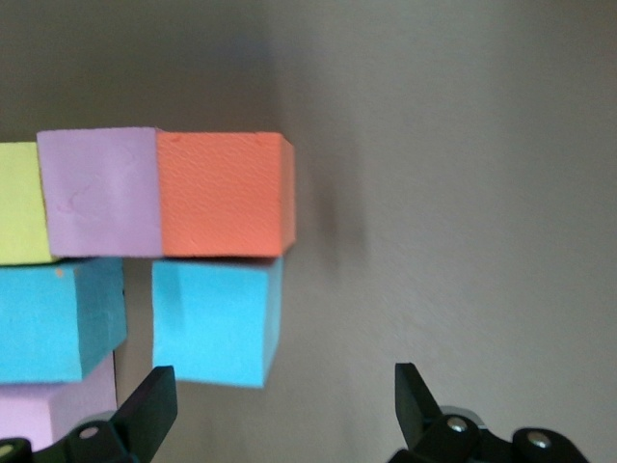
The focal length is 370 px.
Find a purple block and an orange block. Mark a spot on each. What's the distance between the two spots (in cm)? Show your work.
Purple block: at (99, 173), depth ≈ 18.0 cm
Orange block: at (228, 198), depth ≈ 17.6 cm
Offset across the image ≈ 6.5 cm
Depth offset = 18.0 - 17.6 = 0.4 cm
Distance = √(offset across the image² + depth offset²) = √(6.5² + 0.4²) = 6.5 cm
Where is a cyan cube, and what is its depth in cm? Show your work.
Location: (217, 308)
Opposite edges: (217, 260), (217, 383)
Span in pixels = 383 - 260 = 123 px
Actual span ≈ 6.3 cm
Distance = focal length × actual span / span in pixels = 370 × 6.3 / 123 = 19.0 cm
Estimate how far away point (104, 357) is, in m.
0.220
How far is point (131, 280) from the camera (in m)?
0.248
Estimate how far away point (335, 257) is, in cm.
24.0
